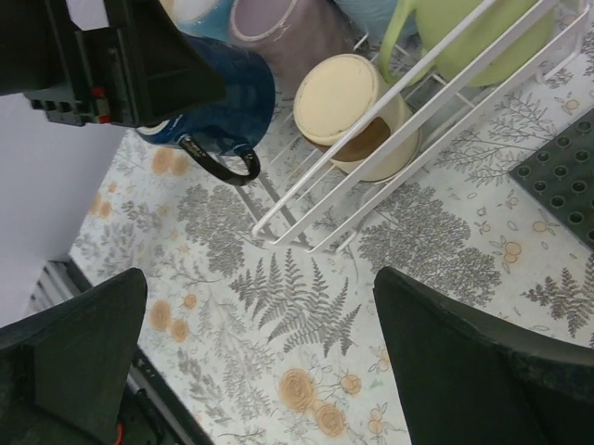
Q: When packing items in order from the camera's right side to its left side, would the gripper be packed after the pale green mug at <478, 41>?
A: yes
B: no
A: A: yes
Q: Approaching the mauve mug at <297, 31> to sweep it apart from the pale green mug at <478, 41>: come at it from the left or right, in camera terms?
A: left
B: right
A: B: right
